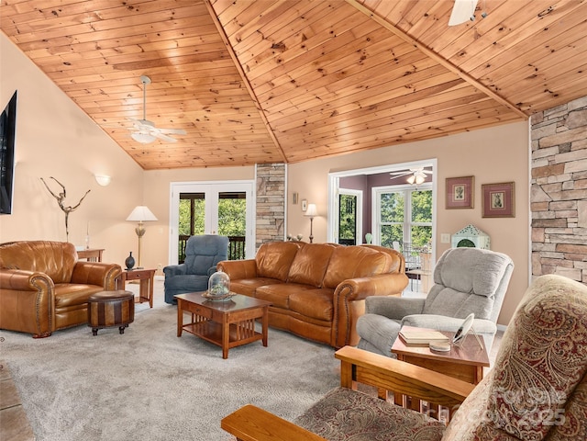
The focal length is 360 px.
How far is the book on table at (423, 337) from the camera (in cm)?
194.5
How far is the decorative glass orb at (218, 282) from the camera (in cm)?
351.0
